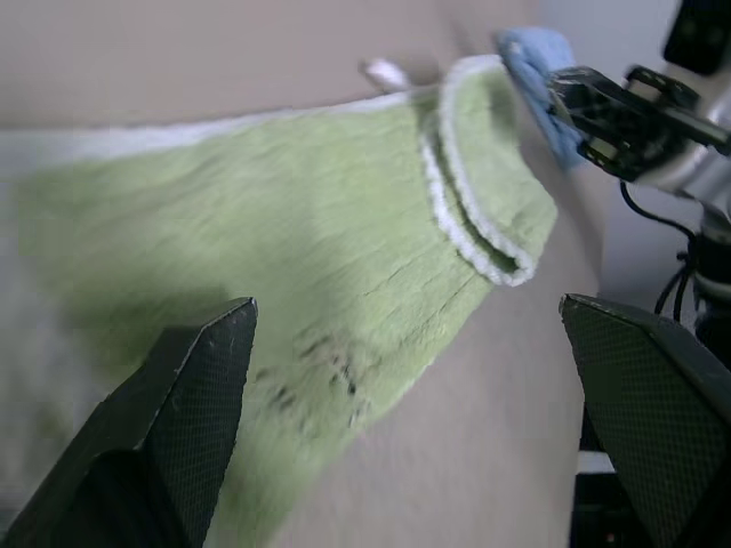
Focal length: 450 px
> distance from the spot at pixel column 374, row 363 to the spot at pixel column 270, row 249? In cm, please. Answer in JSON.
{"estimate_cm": 5.7}
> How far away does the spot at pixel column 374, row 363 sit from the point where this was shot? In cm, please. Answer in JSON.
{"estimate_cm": 16.4}
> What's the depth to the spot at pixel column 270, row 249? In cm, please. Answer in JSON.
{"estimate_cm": 14.0}
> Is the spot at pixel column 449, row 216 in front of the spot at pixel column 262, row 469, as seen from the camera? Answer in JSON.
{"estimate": false}
